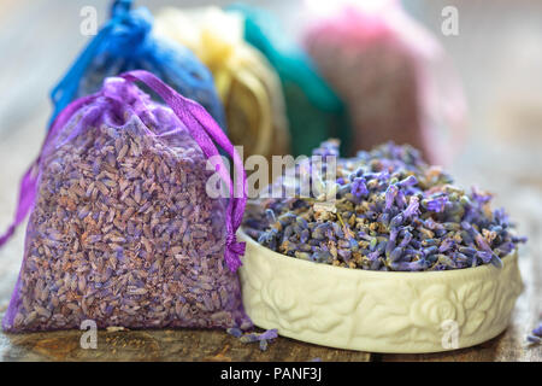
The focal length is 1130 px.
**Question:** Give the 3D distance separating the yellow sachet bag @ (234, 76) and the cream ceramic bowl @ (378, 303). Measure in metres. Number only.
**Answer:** 0.132

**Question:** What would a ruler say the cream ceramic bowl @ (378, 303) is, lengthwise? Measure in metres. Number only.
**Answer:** 0.075

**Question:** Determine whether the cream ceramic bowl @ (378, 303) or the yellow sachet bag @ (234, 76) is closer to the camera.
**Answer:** cream ceramic bowl

